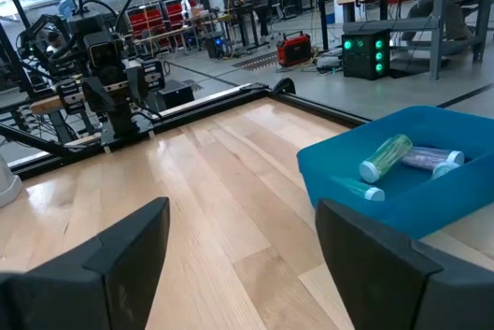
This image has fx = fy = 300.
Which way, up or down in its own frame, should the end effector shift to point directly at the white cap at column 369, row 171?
It's down in the gripper's frame.

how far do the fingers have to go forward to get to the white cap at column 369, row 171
0.240 metres along the approach axis.

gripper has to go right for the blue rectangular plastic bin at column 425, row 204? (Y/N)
Y

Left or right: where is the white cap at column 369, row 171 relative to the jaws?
Right, no doubt.

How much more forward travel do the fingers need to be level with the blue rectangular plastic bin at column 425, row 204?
Around 0.133 metres to go.

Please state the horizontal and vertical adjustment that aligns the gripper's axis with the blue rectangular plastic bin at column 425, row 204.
It's 0.168 metres right and 0.069 metres down.

